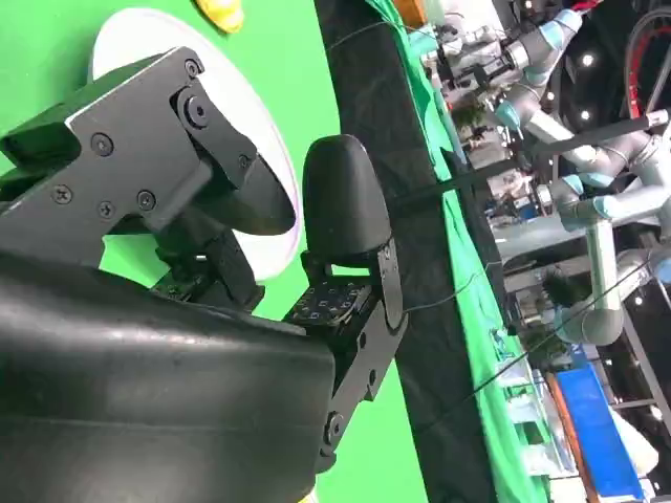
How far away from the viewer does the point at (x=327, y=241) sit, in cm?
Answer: 12.1 cm
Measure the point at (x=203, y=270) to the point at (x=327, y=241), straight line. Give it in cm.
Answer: 4.6 cm
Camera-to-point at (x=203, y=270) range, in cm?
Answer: 13.8 cm
